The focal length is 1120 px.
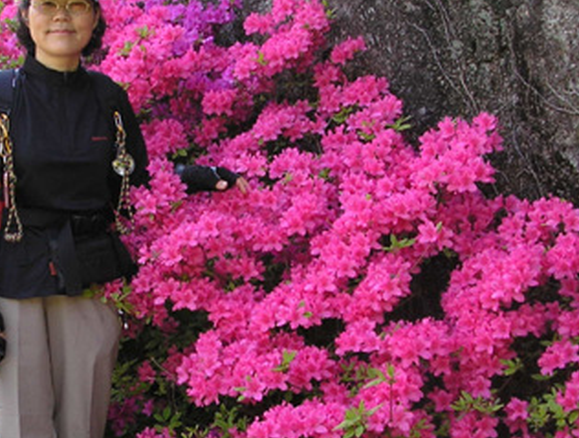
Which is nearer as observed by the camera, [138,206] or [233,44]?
[138,206]

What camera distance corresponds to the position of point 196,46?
171 inches

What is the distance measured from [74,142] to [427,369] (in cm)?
122

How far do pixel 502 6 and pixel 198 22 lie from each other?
1159 mm

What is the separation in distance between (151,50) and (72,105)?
0.68 meters

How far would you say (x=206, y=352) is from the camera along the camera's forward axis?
314 cm

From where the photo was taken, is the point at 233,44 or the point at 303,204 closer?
the point at 303,204

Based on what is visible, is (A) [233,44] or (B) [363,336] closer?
(B) [363,336]

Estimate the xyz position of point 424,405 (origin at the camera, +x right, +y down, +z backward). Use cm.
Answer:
(38, 53, -320)

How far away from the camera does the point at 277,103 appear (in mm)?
4088

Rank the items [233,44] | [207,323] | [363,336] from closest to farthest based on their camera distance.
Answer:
[363,336], [207,323], [233,44]

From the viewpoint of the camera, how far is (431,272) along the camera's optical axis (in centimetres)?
363

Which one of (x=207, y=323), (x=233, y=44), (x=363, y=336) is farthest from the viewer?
(x=233, y=44)

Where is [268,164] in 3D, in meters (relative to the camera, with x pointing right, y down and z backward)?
(-0.07, -0.18, -3.74)

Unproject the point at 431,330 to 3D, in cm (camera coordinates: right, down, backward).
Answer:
(37, 30, -300)

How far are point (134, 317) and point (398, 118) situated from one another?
112 centimetres

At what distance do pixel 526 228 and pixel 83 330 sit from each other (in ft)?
4.37

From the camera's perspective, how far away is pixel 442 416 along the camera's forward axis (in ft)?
10.8

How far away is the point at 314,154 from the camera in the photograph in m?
3.84

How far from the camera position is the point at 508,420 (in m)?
3.06

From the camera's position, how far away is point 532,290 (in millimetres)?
3383

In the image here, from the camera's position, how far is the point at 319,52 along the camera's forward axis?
4.09 metres

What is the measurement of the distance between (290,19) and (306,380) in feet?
5.27
